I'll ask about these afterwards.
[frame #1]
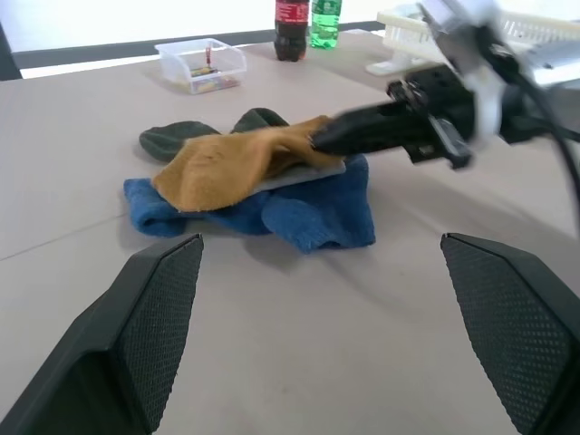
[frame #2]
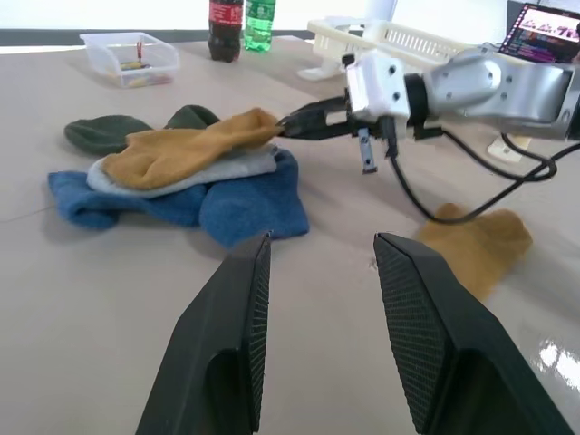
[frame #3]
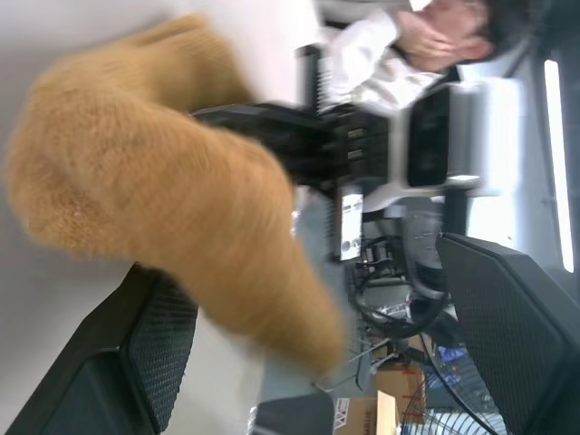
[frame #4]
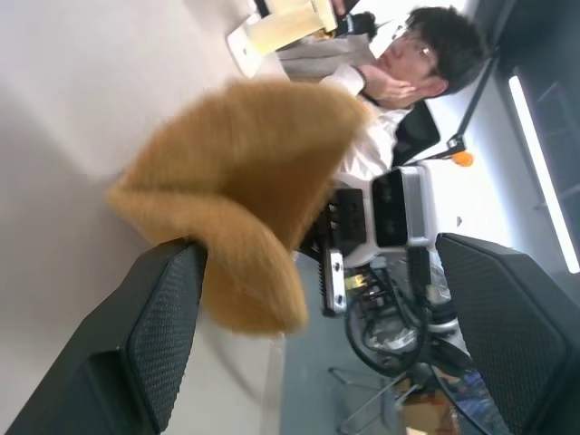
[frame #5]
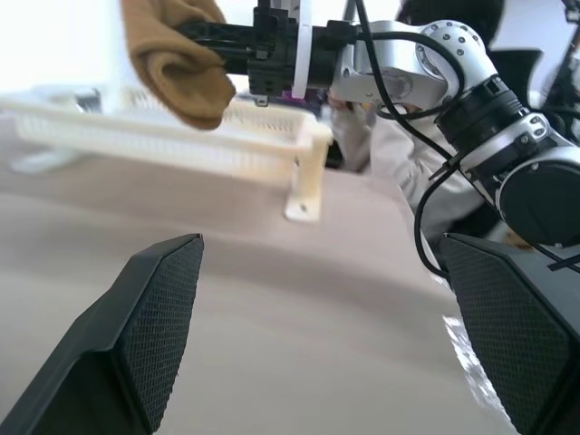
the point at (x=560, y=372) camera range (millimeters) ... 58
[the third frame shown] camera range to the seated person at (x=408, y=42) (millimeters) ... 883
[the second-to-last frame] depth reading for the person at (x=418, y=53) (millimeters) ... 883
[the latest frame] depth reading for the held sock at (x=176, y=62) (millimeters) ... 203
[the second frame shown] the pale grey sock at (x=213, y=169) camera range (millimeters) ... 310
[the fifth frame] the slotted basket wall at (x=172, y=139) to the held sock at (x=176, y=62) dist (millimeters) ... 163
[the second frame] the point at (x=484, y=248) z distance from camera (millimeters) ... 310
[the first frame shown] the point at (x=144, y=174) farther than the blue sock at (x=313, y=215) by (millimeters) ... 75
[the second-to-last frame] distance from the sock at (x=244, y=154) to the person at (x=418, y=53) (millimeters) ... 926
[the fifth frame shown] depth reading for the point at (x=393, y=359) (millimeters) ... 249
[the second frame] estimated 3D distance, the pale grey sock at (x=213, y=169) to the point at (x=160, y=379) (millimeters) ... 264
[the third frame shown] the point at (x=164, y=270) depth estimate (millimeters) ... 67
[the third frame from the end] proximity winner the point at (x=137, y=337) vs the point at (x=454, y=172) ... point at (x=137, y=337)
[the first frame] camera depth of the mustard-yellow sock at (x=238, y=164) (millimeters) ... 277
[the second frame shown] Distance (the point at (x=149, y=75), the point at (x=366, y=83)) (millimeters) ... 374
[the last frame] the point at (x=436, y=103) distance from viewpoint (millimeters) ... 284
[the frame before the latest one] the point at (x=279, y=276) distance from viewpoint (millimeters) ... 98
